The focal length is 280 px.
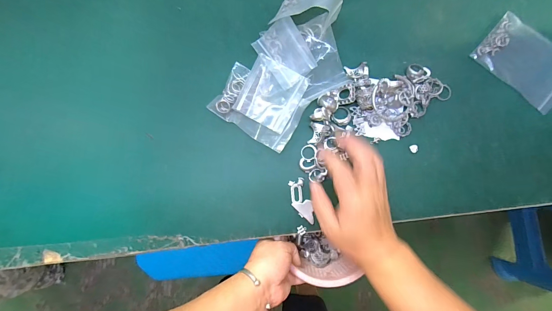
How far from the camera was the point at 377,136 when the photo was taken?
0.374 metres

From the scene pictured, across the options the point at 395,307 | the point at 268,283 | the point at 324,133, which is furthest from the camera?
the point at 324,133

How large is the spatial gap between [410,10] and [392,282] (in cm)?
35.1

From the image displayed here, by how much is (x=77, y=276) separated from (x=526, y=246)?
1.569 m

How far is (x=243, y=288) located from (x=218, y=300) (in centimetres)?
3.0

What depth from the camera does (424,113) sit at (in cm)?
37.0

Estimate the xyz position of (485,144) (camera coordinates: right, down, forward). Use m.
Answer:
(0.272, -0.014, 0.367)

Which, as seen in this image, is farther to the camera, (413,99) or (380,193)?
(413,99)

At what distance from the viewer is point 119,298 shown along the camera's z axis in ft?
3.607

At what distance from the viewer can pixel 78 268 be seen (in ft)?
3.588

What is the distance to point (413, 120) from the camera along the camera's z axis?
1.214ft

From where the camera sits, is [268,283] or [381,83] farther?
[381,83]

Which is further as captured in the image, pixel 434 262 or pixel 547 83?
pixel 434 262

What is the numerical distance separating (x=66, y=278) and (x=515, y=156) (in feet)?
4.649

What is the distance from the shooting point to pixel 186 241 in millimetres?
376

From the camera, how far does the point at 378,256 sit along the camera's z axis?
0.290 m

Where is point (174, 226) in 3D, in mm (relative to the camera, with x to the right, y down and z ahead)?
(-136, 96, 379)

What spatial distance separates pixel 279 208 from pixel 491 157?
0.923ft

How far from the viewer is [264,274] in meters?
0.329

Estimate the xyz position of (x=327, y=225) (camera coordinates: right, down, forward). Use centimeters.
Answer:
(5.6, 7.5, 30.5)

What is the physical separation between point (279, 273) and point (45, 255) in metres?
0.318

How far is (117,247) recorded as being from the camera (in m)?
0.379

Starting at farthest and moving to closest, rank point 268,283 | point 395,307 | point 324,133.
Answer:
point 324,133
point 268,283
point 395,307
